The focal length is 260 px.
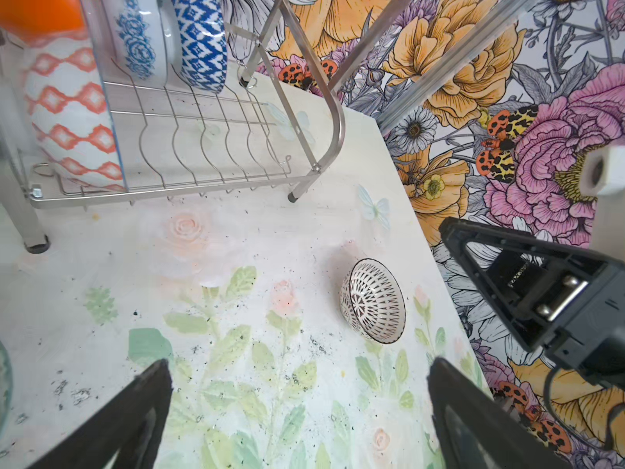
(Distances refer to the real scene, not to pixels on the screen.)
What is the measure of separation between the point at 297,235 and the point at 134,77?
27.2cm

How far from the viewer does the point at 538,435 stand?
0.594 metres

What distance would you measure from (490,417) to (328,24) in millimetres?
610

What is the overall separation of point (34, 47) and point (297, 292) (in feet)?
1.078

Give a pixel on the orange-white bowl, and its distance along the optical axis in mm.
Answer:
[70, 110], 157 mm

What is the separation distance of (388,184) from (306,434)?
0.527m

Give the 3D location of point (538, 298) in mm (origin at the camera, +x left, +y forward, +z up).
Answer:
(-137, 166, -36)

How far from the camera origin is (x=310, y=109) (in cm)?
58.4

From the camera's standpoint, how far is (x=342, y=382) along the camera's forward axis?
36.7cm

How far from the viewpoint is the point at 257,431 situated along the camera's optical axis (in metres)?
0.281

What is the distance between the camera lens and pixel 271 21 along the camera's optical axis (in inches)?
15.30

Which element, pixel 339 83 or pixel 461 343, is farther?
pixel 461 343

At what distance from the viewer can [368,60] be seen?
0.613 metres

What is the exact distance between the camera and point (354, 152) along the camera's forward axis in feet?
2.055

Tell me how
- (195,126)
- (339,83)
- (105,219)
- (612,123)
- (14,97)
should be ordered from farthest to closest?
(612,123) > (195,126) > (339,83) > (105,219) > (14,97)

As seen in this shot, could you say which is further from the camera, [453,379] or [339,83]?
[339,83]

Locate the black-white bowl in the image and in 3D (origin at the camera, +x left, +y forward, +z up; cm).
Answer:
[372,306], at (-9.5, 43.5, -10.7)

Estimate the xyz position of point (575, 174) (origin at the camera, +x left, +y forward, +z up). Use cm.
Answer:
(-51.1, 53.0, 10.9)

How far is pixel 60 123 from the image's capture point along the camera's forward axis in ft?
0.519
